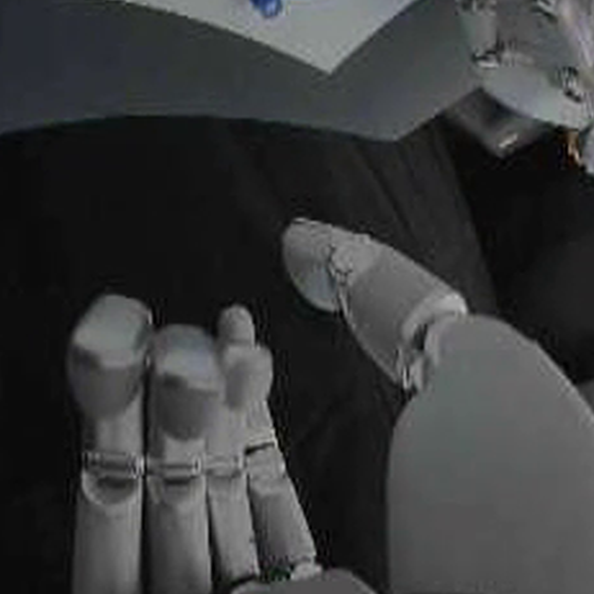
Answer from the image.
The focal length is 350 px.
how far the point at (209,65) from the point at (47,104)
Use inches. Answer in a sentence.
It's about 5.3 inches.
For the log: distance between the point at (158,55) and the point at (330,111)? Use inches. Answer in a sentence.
It's about 12.7 inches.
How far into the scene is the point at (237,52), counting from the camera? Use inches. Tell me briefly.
Maybe 11.0 inches.
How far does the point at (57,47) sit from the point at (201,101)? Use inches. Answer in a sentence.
The distance is about 6.4 inches.
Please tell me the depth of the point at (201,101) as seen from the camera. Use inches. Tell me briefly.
Close to 12.6 inches.
